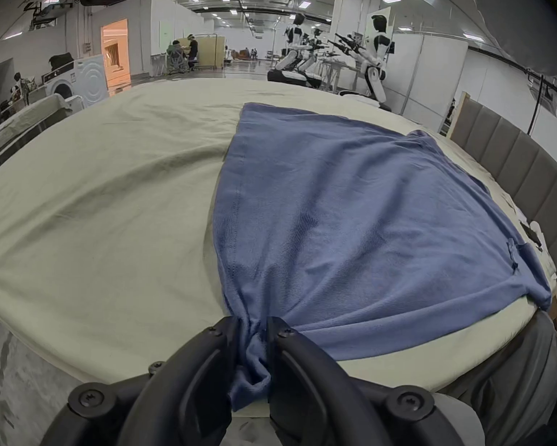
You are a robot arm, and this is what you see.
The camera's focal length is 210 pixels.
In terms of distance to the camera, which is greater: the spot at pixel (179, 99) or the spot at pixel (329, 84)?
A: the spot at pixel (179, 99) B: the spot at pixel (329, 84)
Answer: B
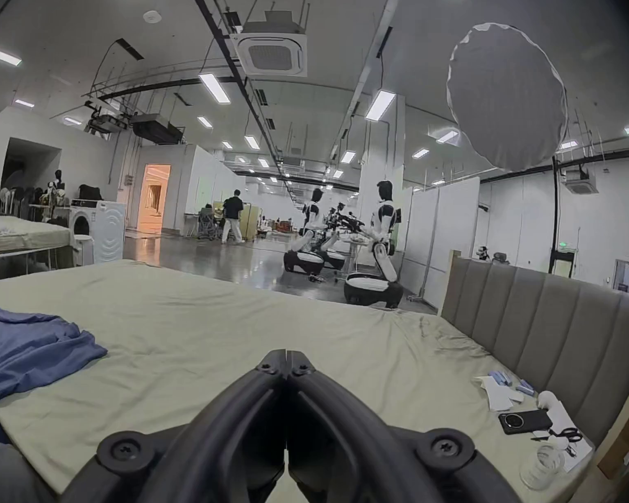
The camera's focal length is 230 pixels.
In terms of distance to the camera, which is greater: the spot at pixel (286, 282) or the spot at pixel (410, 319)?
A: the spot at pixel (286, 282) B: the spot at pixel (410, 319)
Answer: A
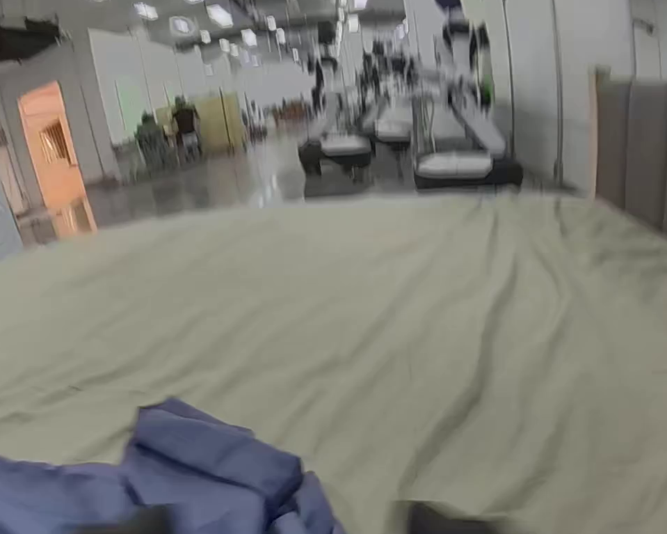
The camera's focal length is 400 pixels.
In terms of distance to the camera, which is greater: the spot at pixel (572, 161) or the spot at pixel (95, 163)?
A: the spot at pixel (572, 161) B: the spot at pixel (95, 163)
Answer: B
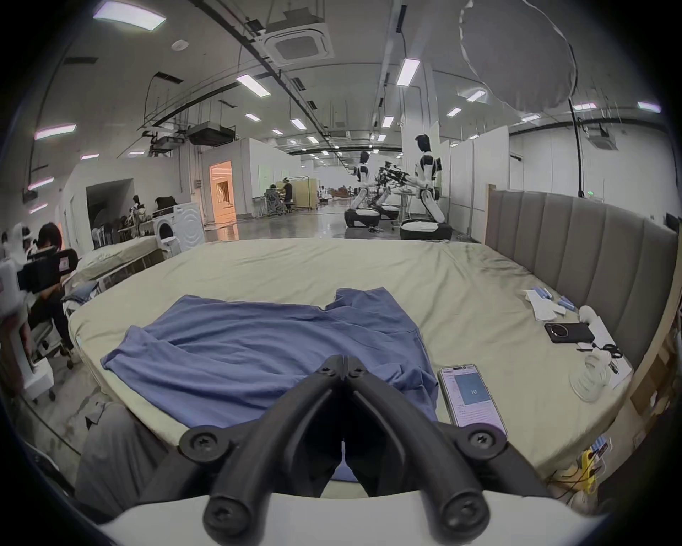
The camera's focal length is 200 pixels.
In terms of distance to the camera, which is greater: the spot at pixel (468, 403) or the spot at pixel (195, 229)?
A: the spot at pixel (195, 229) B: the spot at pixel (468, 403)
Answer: A
